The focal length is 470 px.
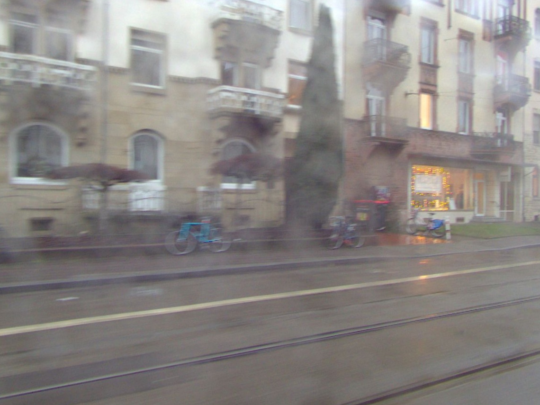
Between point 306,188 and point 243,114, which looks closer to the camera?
point 306,188

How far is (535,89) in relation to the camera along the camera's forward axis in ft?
112

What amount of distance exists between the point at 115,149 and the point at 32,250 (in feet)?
25.4

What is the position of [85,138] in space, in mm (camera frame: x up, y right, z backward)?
(2125, -6323, -15364)

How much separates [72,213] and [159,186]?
3.43 meters

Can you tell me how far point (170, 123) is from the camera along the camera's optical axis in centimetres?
1768

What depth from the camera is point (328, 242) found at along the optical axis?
14336 millimetres

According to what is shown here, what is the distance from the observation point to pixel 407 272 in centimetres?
1002

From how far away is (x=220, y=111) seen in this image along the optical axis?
694 inches

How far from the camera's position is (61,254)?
9.69 metres

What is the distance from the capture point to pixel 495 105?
32.3 meters

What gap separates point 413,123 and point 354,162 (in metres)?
5.03

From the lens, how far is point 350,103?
76.9ft

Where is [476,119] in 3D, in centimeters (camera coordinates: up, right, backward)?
(486, 1243, -2984)

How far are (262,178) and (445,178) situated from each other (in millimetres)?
21469

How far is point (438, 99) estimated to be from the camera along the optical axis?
27.5 metres

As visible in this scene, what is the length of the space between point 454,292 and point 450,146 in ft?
72.4

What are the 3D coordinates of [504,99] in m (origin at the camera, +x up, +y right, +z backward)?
(6.36, 14.87, -31.65)

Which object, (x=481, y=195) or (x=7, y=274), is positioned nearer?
(x=7, y=274)

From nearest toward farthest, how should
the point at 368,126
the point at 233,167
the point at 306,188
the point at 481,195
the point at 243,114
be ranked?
1. the point at 233,167
2. the point at 306,188
3. the point at 243,114
4. the point at 368,126
5. the point at 481,195

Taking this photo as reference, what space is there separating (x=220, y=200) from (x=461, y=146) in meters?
17.1

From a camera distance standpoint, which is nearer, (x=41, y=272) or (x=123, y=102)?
(x=41, y=272)

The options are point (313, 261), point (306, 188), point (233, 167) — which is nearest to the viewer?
point (313, 261)
